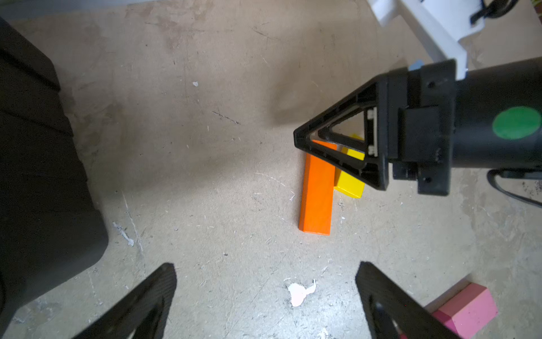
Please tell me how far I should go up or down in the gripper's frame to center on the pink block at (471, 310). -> down: 13.7 centimetres
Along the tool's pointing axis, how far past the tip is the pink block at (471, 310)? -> 5.6 centimetres
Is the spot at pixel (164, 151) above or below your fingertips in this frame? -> above
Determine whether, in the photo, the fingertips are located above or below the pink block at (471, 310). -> above
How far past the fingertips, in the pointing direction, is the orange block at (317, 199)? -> 9.6 centimetres
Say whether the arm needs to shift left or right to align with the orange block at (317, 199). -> right
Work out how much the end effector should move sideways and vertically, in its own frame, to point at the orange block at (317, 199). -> right: 4.9 centimetres, then down: 2.7 centimetres
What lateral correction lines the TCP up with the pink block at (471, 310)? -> right: 22.2 centimetres
